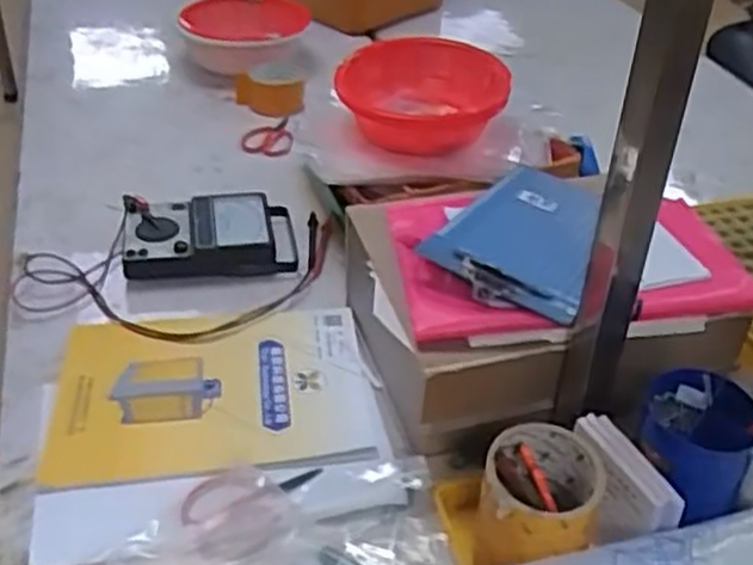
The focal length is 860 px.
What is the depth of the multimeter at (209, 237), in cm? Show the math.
Opposite edges: (123, 239), (295, 236)
Physical span ≈ 19.9 cm
Apparent span = sqrt((295 - 123)^2 + (239 - 236)^2) = 172 px
Depth = focal length * physical span / apparent span = 860 * 19.9 / 172 = 99.5 cm
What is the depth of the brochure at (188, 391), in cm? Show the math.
Opposite edges: (49, 415), (370, 387)
Physical span ≈ 30.9 cm
Apparent span = sqrt((370 - 49)^2 + (415 - 387)^2) = 322 px
Depth = focal length * physical span / apparent span = 860 * 30.9 / 322 = 82.5 cm
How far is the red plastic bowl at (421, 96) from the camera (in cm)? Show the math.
Opposite edges: (333, 85), (511, 85)
Physical span ≈ 22.1 cm
Apparent span = 511 - 333 = 178 px
Depth = focal length * physical span / apparent span = 860 * 22.1 / 178 = 106.8 cm
